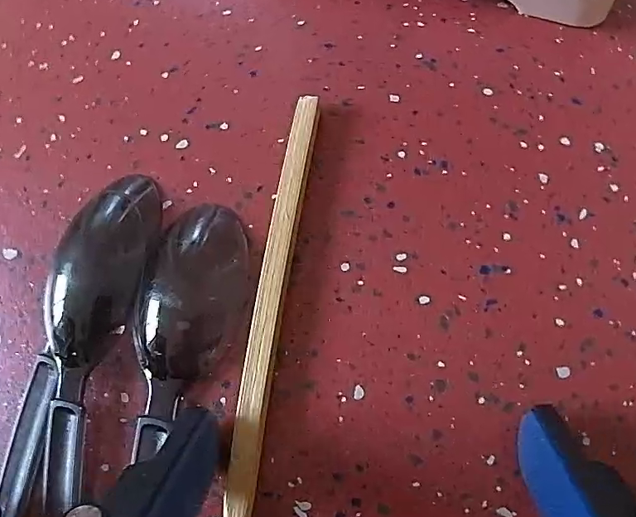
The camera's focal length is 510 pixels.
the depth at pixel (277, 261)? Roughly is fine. ~14 centimetres
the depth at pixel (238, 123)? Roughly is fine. ~16 centimetres
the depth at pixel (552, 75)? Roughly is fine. ~16 centimetres
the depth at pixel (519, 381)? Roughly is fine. ~12 centimetres
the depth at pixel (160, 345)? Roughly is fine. ~13 centimetres
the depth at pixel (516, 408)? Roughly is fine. ~12 centimetres
